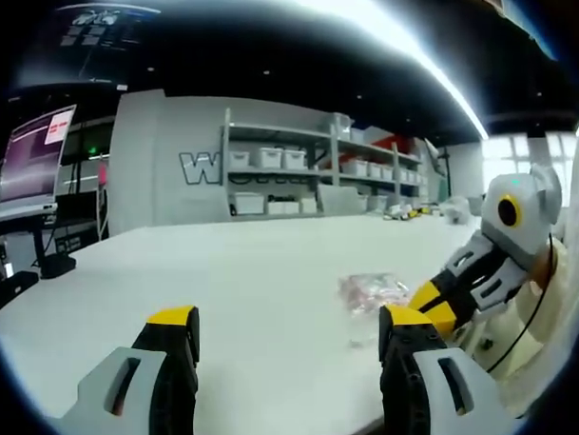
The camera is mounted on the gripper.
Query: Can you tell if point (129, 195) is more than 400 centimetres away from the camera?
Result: No.
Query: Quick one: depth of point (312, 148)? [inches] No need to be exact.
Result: Around 132 inches.
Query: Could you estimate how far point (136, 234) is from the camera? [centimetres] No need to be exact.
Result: Around 71 centimetres.
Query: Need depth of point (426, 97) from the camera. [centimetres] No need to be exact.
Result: Around 264 centimetres.
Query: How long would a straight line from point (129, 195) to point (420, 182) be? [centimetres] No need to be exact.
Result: Around 550 centimetres.
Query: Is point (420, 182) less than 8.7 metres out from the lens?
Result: Yes.
